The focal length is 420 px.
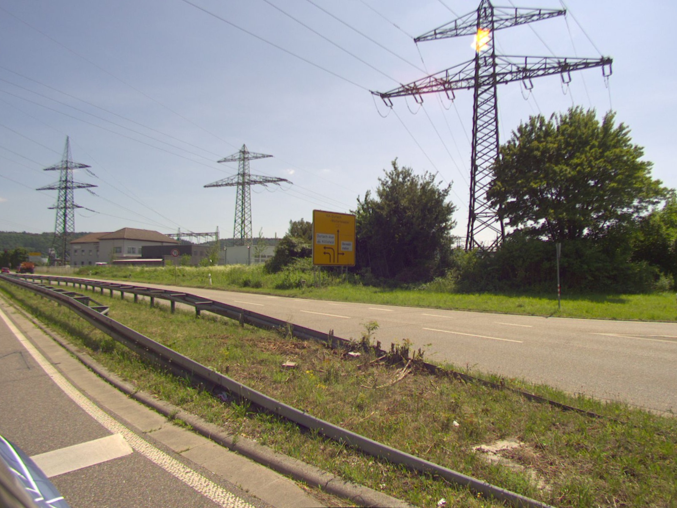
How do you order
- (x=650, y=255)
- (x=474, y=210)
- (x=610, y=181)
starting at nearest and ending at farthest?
(x=610, y=181) < (x=650, y=255) < (x=474, y=210)

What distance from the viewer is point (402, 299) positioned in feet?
72.9

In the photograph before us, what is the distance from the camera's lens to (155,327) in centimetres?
967

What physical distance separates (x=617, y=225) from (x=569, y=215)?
4136 millimetres

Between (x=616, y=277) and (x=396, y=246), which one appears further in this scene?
(x=396, y=246)

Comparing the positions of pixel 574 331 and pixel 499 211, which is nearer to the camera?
pixel 574 331

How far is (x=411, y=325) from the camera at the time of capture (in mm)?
12246

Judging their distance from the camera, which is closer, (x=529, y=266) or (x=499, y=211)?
(x=529, y=266)

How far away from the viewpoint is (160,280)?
46.7 meters

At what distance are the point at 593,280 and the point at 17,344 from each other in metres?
24.8

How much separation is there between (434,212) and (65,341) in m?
25.4

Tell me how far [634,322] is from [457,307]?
22.1 ft

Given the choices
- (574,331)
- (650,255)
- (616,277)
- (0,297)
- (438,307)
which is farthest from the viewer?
(650,255)

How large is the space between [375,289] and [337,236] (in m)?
4.15

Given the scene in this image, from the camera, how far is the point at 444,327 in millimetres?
11867

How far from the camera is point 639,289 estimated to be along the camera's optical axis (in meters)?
22.9

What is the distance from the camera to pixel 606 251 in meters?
24.1

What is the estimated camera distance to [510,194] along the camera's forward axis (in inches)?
1046

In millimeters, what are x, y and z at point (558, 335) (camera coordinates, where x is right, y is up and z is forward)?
(5629, -2033, 10565)

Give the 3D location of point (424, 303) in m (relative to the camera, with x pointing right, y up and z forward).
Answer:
(4.22, -2.35, 20.54)

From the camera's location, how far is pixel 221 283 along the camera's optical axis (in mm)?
36283

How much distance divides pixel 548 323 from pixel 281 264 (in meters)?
30.5

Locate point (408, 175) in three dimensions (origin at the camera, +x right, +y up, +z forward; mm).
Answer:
(5547, 5974, 32788)
